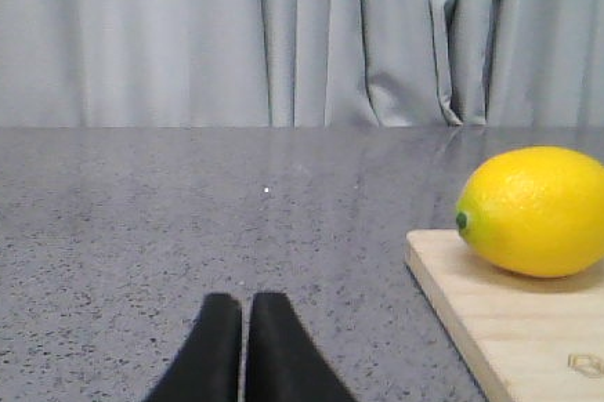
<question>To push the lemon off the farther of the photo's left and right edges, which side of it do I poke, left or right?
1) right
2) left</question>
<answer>1</answer>
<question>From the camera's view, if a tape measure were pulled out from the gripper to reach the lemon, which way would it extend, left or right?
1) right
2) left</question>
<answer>1</answer>
